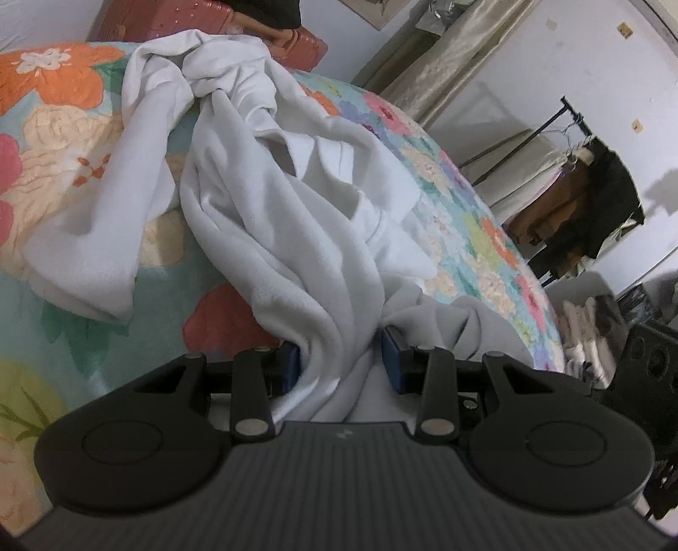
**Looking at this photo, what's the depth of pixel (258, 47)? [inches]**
10.7 inches

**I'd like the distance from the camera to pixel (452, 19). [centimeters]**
92.1 centimeters

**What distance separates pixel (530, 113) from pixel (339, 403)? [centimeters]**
160.7 centimeters

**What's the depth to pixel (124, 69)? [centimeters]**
21.5 centimeters

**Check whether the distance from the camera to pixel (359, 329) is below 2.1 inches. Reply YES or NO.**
NO

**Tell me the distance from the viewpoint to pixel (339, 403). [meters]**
0.114 meters

